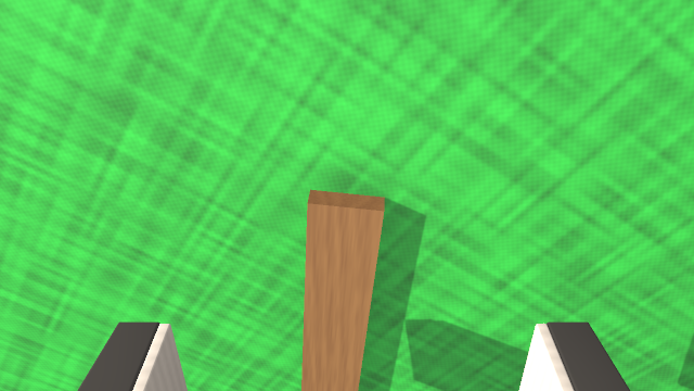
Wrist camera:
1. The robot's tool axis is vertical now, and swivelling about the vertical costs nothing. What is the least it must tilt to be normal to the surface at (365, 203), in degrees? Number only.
89
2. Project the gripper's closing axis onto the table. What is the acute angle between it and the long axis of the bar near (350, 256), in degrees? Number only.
86
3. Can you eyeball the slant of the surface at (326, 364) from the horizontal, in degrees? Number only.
0
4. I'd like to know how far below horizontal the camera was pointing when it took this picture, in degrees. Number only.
52
